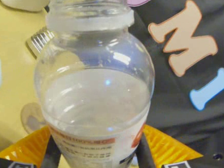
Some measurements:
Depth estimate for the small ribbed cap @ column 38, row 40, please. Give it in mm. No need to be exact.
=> About 332 millimeters
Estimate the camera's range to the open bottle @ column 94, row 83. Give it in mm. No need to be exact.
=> About 76 millimeters
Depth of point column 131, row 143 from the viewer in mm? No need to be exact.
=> About 100 millimeters
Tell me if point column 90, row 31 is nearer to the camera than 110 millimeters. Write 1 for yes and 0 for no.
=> 1
